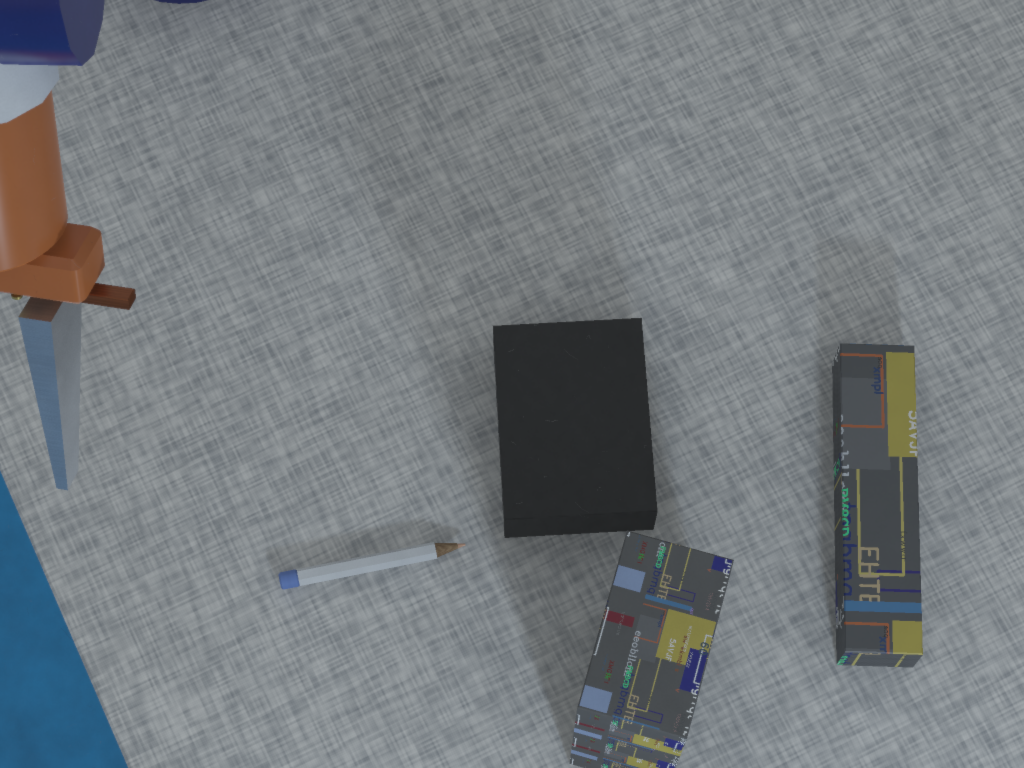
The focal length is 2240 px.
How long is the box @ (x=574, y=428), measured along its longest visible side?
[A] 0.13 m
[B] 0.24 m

A

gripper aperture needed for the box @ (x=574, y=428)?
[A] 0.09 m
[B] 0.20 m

A

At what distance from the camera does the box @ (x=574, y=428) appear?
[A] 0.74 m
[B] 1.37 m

B

